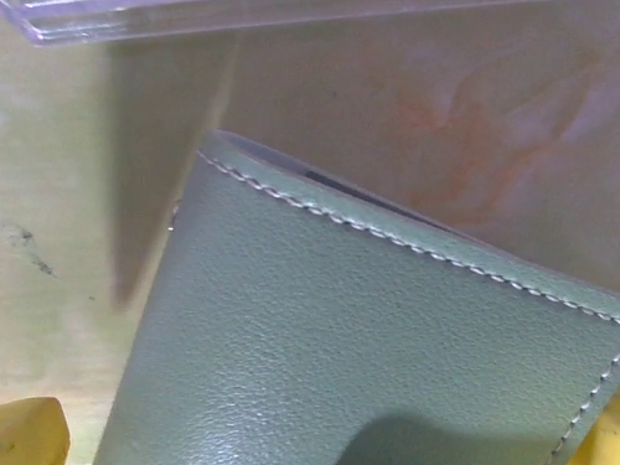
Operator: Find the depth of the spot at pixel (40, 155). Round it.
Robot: about 9 cm
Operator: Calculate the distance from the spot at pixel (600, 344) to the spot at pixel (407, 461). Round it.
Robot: about 3 cm
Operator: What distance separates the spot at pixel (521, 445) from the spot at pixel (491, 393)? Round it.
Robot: about 1 cm
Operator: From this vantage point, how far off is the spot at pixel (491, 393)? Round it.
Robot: about 7 cm
